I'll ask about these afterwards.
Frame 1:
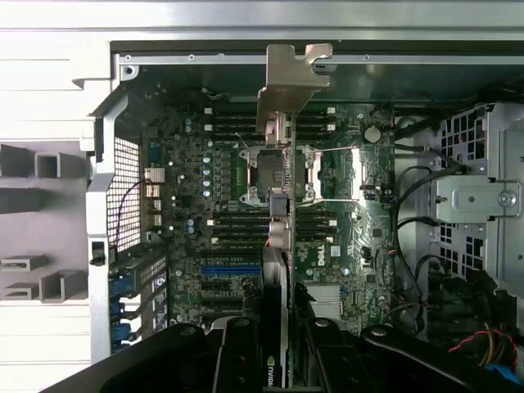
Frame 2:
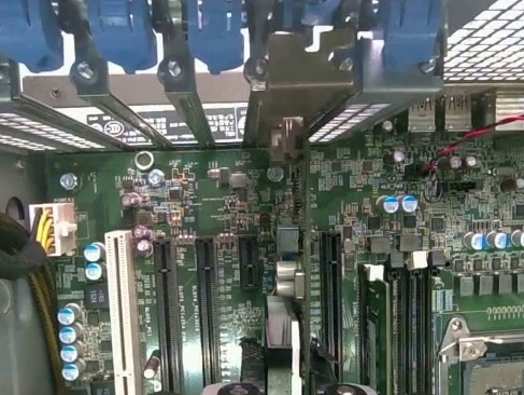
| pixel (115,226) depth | 207 millimetres |
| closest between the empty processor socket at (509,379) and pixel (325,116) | pixel (325,116) |
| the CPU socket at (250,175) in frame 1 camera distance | 401 millimetres |
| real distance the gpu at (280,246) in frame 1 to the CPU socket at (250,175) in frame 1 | 253 millimetres |
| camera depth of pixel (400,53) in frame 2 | 96 millimetres |
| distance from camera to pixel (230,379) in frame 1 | 74 millimetres |
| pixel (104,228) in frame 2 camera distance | 207 millimetres |
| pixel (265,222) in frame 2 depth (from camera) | 211 millimetres |
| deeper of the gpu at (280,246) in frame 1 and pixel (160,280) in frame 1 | pixel (160,280) in frame 1 |
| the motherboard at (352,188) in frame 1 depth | 360 millimetres |
